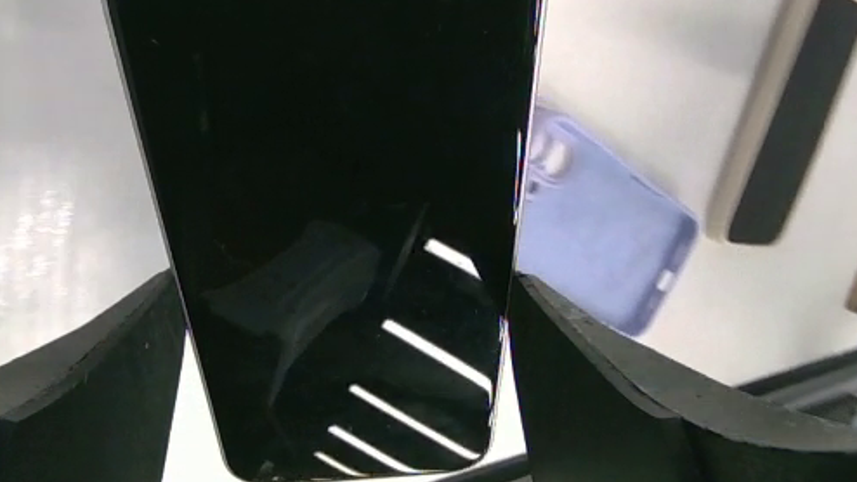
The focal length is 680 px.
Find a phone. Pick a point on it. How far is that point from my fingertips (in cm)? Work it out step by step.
Where the fingertips would meet: at (347, 287), depth ~ 14.9 cm
Phone: at (327, 54), depth ~ 10.9 cm
Forward = object depth - fingertip depth = 10.9 - 14.9 = -4.0 cm
Right of the fingertips ~ -0.3 cm
Down from the fingertips ~ -4.2 cm
Total distance = sqrt(forward**2 + right**2 + down**2) = sqrt((-4.0)**2 + (-0.3)**2 + (-4.2)**2) = 5.8 cm
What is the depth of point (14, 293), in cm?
19.2
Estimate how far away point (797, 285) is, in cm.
48.1
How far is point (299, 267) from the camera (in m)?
0.133
